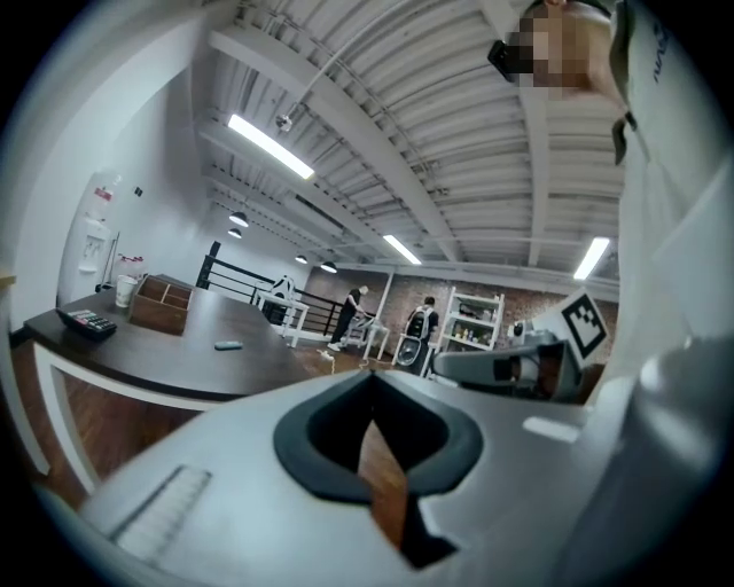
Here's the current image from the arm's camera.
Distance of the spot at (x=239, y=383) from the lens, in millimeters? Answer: 323 millimeters
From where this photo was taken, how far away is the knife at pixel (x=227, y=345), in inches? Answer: 17.7 inches
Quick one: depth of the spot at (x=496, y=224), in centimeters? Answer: 230.9 centimeters
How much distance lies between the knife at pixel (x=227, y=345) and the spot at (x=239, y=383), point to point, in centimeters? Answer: 19.5 centimeters
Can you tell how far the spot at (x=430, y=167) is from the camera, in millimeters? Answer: 1864 millimeters
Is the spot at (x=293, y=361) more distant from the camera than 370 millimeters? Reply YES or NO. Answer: YES
